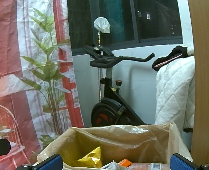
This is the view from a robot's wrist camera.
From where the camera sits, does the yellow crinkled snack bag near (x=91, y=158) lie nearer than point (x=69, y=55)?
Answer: Yes
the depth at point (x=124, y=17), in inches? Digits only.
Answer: 66.2
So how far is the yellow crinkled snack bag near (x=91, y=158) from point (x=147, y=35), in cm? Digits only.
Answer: 135.6
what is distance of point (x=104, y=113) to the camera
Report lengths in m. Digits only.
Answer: 1.432
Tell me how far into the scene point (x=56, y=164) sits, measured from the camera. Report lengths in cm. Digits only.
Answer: 10.4
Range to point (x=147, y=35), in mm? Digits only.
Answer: 1503
